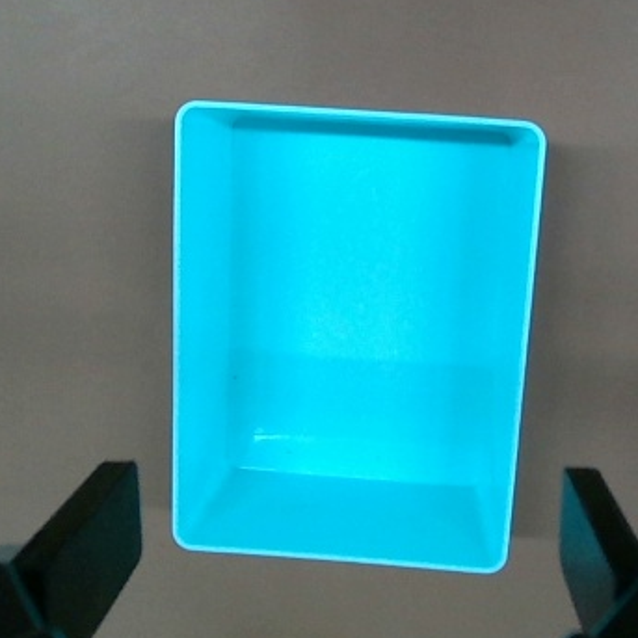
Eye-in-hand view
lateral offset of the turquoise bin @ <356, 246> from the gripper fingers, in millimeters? Approximately 24 millimeters to the left.
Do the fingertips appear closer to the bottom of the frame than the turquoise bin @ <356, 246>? Yes.
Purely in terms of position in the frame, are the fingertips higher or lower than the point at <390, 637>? The fingertips are higher in the frame.
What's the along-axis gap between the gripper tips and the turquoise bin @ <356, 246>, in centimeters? I'd say 41.0 centimeters.
